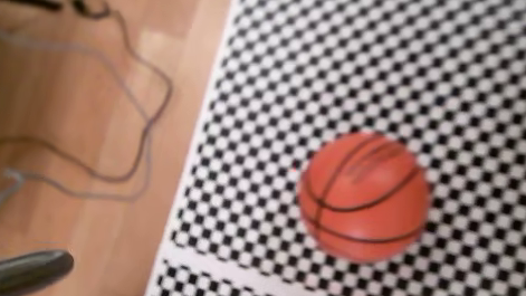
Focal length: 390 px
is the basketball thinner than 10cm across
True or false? true
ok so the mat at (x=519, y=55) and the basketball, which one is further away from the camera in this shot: That would be the mat.
